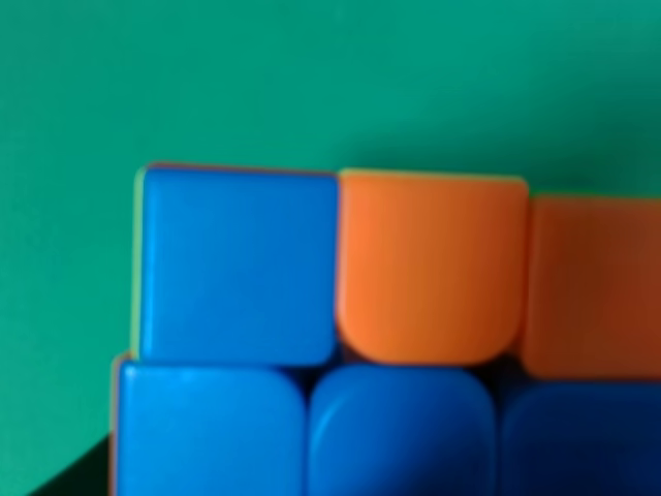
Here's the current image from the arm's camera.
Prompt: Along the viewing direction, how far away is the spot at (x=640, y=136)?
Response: 196 millimetres

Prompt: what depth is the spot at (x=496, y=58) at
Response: 191 millimetres

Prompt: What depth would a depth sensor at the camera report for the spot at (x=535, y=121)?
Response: 194 millimetres

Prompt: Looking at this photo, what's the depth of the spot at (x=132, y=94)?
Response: 184 millimetres

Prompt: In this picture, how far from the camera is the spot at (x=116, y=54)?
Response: 183 millimetres

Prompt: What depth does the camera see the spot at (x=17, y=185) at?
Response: 185 millimetres

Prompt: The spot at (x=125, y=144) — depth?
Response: 185 millimetres

